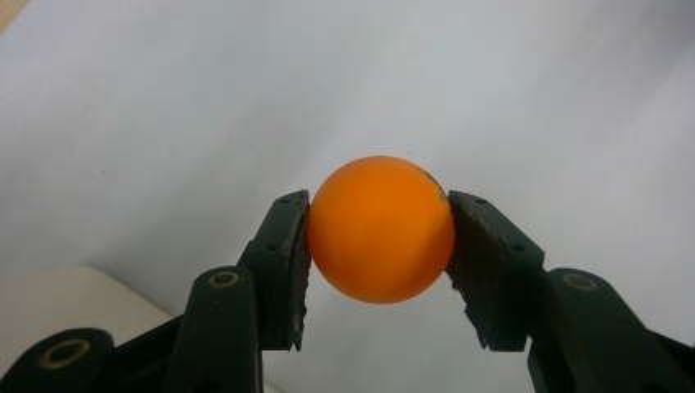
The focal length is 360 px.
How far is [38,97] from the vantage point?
0.737 ft

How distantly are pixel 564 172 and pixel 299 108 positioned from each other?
0.193m

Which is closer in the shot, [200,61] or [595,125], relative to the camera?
[200,61]

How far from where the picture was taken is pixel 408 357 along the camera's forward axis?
246mm

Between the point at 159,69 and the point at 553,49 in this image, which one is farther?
the point at 553,49

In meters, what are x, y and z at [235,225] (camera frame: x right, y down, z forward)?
(-0.074, 0.019, 0.236)

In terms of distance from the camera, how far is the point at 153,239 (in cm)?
23.1

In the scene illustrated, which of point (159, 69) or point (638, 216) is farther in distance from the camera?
point (638, 216)

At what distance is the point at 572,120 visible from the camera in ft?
0.831

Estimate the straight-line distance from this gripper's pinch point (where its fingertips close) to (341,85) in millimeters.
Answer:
152

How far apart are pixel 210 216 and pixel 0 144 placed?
137mm

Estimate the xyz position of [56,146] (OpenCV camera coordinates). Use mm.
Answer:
(-186, -32, 226)

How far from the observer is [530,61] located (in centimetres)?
25.1

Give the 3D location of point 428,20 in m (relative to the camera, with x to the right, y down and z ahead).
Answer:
(0.056, -0.122, 0.245)

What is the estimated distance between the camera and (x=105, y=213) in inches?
9.00

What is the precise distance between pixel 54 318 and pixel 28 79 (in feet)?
0.536

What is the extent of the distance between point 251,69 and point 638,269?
1.011ft

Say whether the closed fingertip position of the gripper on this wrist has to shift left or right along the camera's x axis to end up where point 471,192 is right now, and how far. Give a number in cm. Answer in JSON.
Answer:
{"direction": "right", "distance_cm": 7.7}

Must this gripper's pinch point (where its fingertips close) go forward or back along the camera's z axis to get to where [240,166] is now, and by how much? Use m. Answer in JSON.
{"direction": "forward", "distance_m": 0.122}

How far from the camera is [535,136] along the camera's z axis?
251mm

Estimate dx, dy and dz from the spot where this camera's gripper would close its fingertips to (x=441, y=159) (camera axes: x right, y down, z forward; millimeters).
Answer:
(55, -33, 133)

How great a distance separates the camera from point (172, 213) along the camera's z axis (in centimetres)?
23.2

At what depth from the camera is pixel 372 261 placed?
79 millimetres

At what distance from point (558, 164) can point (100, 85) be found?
1.030 feet

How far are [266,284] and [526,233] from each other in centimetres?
23.0
